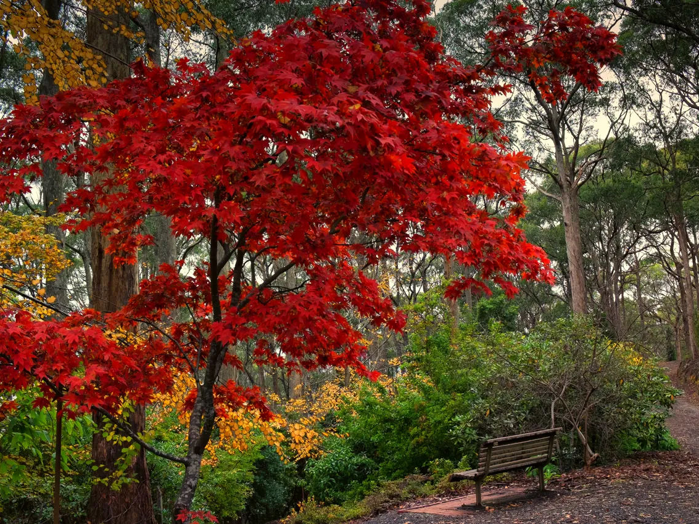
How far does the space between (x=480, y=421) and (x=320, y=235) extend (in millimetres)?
5779

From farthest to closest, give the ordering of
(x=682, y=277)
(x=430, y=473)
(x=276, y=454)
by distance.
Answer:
(x=682, y=277), (x=276, y=454), (x=430, y=473)

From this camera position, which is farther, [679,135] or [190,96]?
[679,135]

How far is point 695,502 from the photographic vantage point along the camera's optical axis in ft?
17.5

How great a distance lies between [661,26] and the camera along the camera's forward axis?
19.6 meters

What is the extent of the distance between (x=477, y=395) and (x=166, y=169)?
6534 millimetres

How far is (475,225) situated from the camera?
3.69m

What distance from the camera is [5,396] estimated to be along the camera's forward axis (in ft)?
16.2

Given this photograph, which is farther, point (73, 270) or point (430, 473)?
point (73, 270)

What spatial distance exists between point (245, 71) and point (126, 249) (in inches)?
76.4

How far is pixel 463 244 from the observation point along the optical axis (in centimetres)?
370

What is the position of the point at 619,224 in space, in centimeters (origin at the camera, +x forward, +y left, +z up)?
(2878, -1323, 183)

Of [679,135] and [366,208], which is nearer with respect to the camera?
[366,208]

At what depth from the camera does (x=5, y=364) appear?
339 cm

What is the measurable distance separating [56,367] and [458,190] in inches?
97.0

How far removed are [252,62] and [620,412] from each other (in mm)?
6429

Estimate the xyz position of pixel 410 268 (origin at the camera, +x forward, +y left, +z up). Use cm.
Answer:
(2483, -257, -27)

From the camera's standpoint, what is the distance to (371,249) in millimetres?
4212

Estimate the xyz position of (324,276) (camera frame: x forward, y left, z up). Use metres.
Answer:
(3.54, 0.15, -0.09)

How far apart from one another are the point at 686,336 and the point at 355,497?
22755 millimetres

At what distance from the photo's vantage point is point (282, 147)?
282 centimetres

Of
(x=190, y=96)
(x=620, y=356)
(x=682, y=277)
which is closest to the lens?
(x=190, y=96)

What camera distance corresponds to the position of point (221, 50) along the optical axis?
14.4m
